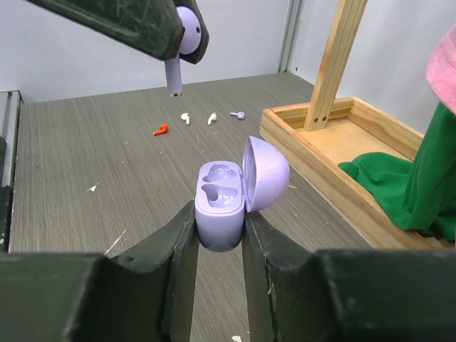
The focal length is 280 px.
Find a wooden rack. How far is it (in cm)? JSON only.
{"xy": [320, 133], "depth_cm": 55.6}
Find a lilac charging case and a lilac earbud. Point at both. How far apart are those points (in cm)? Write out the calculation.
Lilac charging case: at (229, 190), depth ≈ 12.0 cm
Lilac earbud: at (190, 42), depth ≈ 10.2 cm
Difference in the image plane ≈ 5.7 cm
Depth difference = 12.0 − 10.2 = 1.8 cm
Total distance = √(difference in the image plane² + depth difference²) = √(5.7² + 1.8²) = 6.0 cm
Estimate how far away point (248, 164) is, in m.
0.128
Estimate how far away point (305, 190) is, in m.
0.429
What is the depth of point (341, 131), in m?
0.569
